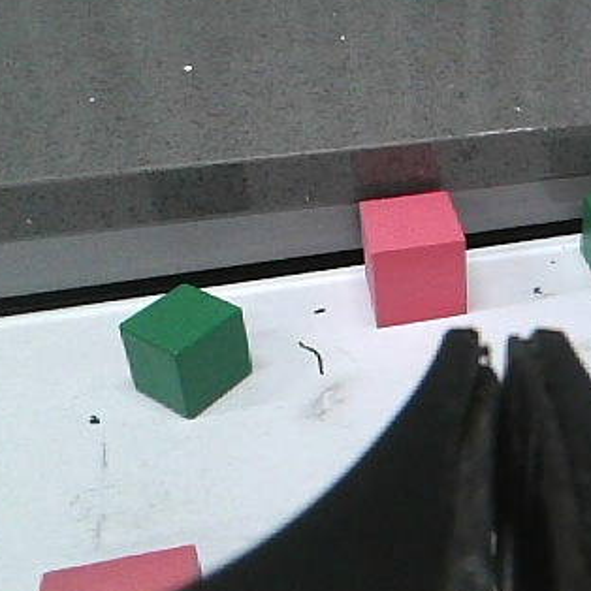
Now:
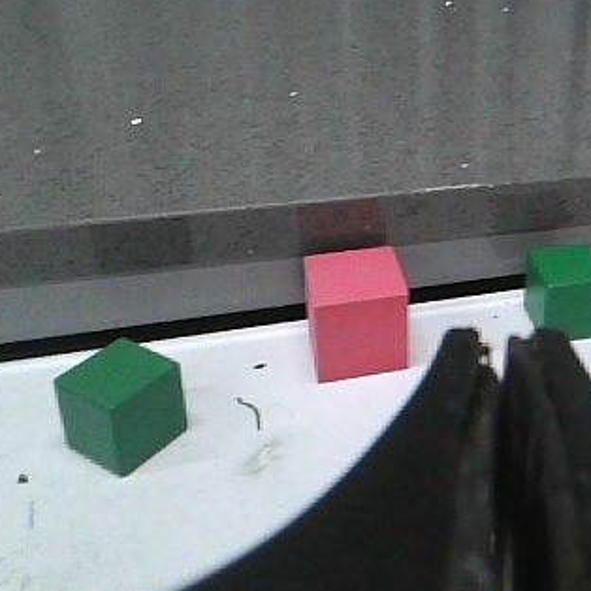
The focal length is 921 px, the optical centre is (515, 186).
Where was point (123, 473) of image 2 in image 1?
[190, 415]
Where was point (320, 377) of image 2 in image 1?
[379, 322]
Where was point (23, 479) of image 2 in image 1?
[95, 419]
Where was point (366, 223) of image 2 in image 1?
[420, 168]
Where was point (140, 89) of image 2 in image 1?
[190, 35]
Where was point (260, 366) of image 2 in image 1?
[320, 310]
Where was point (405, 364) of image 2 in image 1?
[463, 309]
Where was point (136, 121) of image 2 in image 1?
[187, 68]
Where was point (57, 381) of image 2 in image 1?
[122, 326]
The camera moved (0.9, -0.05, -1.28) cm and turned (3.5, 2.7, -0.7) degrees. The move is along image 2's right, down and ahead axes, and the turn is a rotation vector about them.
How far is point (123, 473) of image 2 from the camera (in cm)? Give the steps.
In image 1: (190, 415)
Lens distortion: small
Without the rotation = (190, 415) rotated by (-3.5, -2.7, 0.7) degrees = (131, 476)
Shift in x = 131 − 123 = 8 px, too small to triangulate
Depth by eye ≈ 51.6 cm
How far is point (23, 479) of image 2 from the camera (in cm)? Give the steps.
In image 1: (95, 419)
Lens distortion: small
Without the rotation = (95, 419) rotated by (-3.5, -2.7, 0.7) degrees = (30, 480)
Shift in x = 30 − 23 = 7 px, too small to triangulate
Depth by eye ≈ 51.5 cm
